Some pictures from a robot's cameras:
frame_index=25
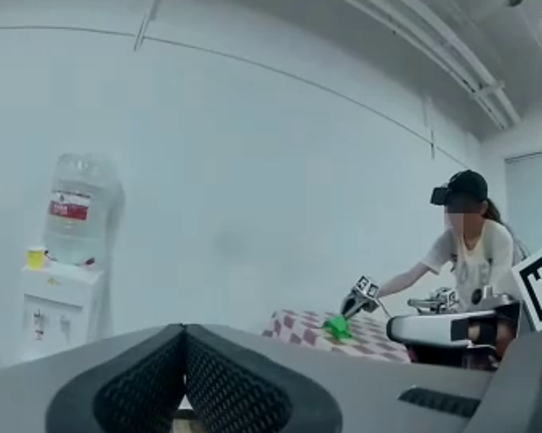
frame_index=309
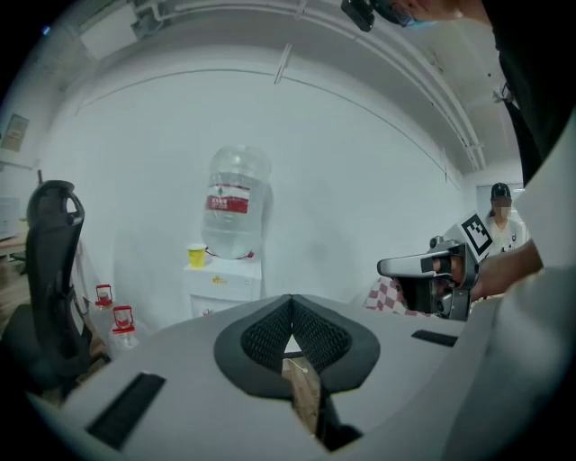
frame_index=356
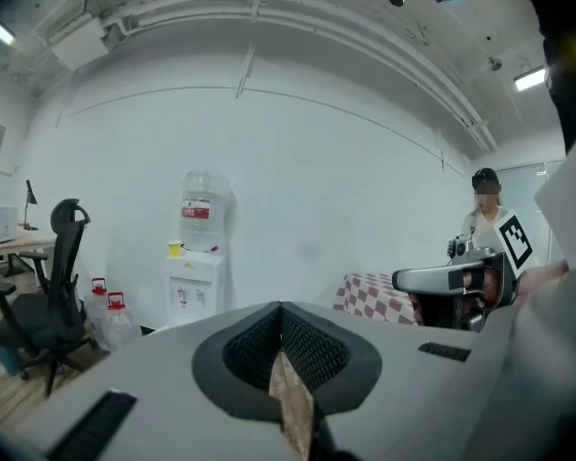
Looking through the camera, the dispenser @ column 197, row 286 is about 28.9 inches away.
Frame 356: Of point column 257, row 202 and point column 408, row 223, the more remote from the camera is point column 408, row 223.
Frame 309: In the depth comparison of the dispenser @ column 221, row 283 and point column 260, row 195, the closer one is the dispenser @ column 221, row 283.
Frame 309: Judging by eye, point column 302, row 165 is 30.3 inches from the camera.
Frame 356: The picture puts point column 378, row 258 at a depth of 50.2 inches.
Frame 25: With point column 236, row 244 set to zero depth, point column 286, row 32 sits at 9.4 inches.
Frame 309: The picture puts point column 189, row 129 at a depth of 23.6 inches.
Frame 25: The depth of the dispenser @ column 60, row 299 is 24.2 inches.
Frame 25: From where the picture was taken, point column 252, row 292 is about 50.6 inches away.
